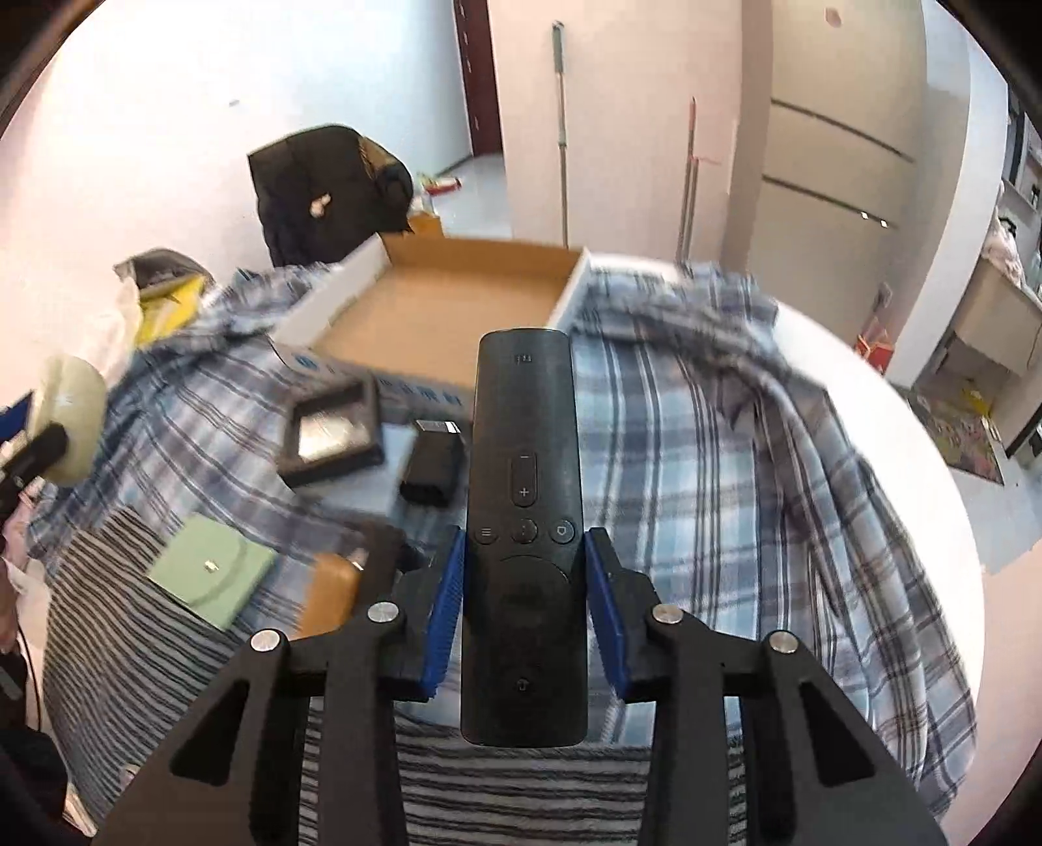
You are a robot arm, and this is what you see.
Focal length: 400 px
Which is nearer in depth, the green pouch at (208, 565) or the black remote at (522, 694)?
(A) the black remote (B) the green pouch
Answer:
A
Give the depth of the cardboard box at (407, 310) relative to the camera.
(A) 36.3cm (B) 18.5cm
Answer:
A
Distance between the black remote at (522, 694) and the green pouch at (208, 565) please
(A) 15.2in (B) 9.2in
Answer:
B
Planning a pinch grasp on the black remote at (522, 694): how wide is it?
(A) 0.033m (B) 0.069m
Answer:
A
